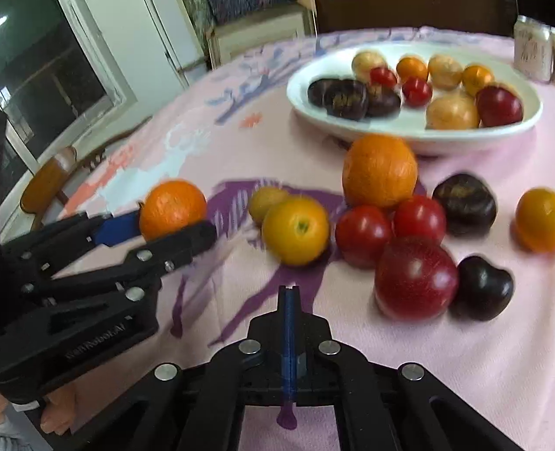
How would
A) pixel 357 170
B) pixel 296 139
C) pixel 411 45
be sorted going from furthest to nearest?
1. pixel 411 45
2. pixel 296 139
3. pixel 357 170

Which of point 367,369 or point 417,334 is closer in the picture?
point 367,369

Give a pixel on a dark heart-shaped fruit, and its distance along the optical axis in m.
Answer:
(485, 286), 0.086 m

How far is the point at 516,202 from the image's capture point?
12.1 cm

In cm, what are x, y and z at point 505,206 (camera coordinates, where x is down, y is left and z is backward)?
(-1.2, -14.3, -12.4)

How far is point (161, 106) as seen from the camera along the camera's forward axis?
3.984 feet

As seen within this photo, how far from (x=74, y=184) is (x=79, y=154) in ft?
0.58

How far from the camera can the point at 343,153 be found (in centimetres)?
20.2

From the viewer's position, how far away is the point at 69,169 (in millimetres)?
796

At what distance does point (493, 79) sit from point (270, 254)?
0.26 m

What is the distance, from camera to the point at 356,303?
0.13 meters

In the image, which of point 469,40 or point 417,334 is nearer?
point 417,334

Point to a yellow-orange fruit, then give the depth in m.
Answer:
(296, 230), 0.130 m

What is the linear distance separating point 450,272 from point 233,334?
112 millimetres

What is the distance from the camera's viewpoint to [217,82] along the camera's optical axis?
463mm

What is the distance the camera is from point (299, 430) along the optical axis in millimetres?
93

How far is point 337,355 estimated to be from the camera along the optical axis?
0.07 meters

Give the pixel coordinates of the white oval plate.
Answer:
(522,120)

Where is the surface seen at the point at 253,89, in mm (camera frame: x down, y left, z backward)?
(-208, 38, -373)

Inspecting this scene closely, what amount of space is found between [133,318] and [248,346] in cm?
4.5

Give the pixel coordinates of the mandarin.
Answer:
(172, 208)
